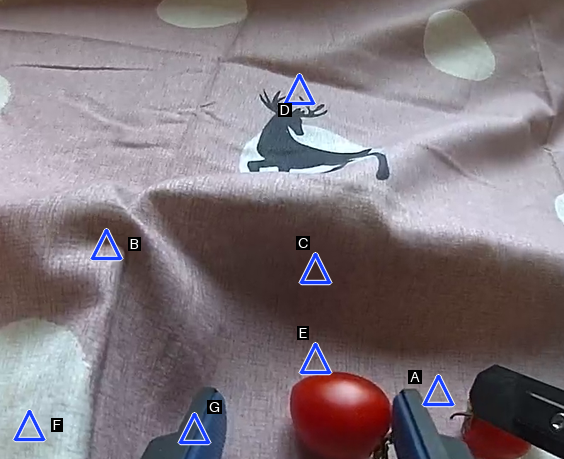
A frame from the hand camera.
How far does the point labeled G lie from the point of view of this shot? ~3.6 in
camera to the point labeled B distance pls ~4.6 in
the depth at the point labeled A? ~5.6 in
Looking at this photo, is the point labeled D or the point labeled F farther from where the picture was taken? the point labeled D
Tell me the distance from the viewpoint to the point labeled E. ~5.5 in
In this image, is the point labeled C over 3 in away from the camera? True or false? true
